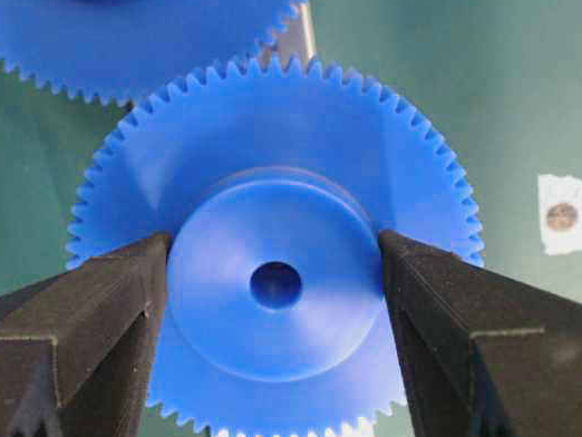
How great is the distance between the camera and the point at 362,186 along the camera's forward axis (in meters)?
0.161

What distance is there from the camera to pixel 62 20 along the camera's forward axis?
19.6cm

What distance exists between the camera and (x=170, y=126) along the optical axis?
15.8cm

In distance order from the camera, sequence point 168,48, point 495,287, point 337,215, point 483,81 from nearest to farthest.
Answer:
1. point 495,287
2. point 337,215
3. point 168,48
4. point 483,81

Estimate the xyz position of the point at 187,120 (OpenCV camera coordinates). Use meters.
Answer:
(-0.023, -0.022, 0.158)

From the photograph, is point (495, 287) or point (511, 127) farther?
point (511, 127)

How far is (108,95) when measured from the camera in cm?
20.4

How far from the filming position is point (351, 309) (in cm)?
15.7

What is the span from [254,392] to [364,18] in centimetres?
13.6

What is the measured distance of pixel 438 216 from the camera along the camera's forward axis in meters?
0.164

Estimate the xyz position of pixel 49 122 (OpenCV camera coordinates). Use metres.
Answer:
(-0.089, -0.035, 0.261)

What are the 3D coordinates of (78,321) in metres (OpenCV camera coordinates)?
(-0.032, 0.016, 0.108)

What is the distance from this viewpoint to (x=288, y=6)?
19.2 centimetres

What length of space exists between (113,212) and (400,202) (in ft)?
0.218

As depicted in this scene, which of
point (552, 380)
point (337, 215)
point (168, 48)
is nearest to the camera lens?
point (552, 380)

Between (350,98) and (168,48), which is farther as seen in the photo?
(168,48)

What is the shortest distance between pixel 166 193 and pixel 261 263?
0.028m

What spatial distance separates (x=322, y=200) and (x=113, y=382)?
0.182ft

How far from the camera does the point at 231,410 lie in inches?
6.85

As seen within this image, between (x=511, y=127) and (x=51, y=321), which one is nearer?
(x=51, y=321)

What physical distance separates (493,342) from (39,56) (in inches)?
6.16

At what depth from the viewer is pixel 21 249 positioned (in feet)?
0.917

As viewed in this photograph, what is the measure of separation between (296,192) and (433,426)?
0.054 m
